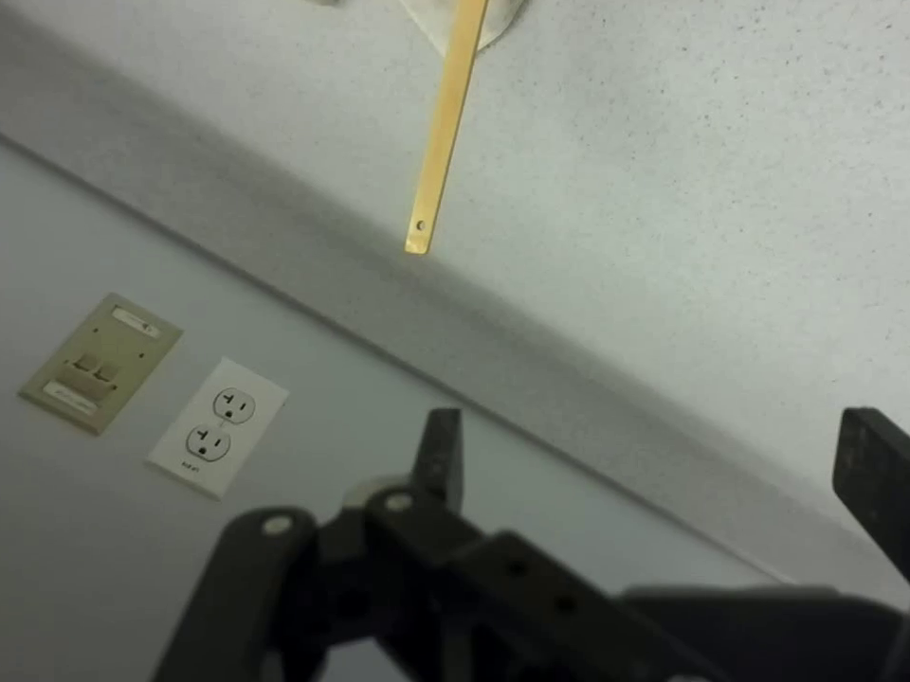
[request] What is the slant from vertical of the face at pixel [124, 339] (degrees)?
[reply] 1°.
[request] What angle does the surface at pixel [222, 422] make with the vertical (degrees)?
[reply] 1°.
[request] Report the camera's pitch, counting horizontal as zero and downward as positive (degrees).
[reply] 32°.
